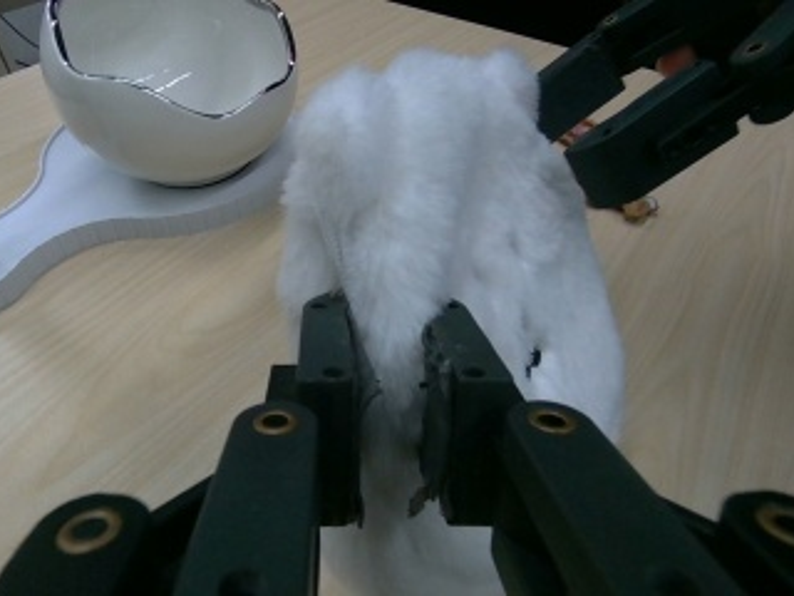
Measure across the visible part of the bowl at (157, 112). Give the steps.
Actual size ≈ 12.1 cm
Opposite edges: (50, 93), (294, 93)
Size in pixels = 294 - 50 = 244 px
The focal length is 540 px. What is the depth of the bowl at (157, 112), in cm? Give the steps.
Distance = focal length * actual size / size in pixels = 540 * 12.1 / 244 = 26.8 cm
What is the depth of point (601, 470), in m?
0.061
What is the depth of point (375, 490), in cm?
9.8
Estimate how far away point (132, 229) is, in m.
0.300
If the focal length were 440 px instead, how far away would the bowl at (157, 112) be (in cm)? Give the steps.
Distance = focal length * actual size / size in pixels = 440 * 12.1 / 244 = 21.8 cm
